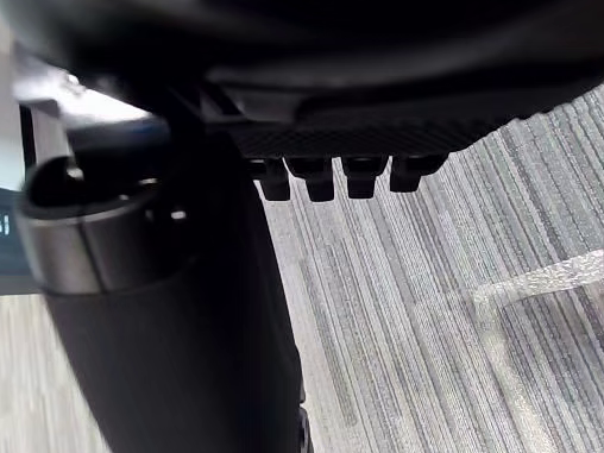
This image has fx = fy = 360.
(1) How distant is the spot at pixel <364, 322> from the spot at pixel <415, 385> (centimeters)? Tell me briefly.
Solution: ~14.3 centimetres
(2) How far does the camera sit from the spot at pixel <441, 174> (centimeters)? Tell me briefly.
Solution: Estimated at 62.3 centimetres.
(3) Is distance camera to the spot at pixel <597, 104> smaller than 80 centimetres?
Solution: yes
